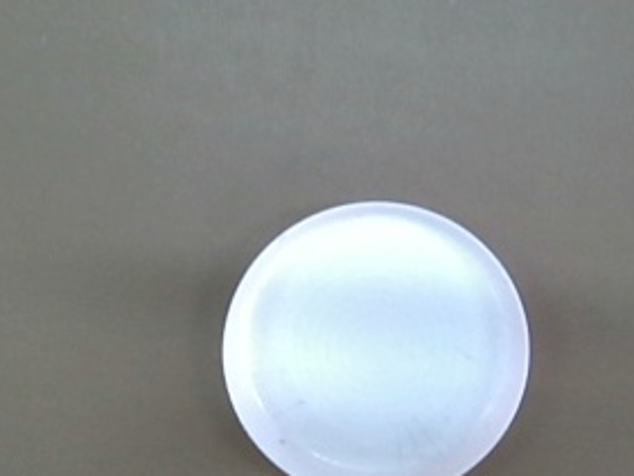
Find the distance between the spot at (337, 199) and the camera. approx. 53.2 centimetres
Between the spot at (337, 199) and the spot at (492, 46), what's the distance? approx. 12.8 centimetres
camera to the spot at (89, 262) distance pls approx. 54.5 centimetres
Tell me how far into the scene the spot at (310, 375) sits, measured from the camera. approx. 53.9 centimetres
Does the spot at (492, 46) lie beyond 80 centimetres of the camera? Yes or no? no
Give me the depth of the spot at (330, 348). approx. 53.7 centimetres
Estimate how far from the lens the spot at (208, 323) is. approx. 54.4 centimetres
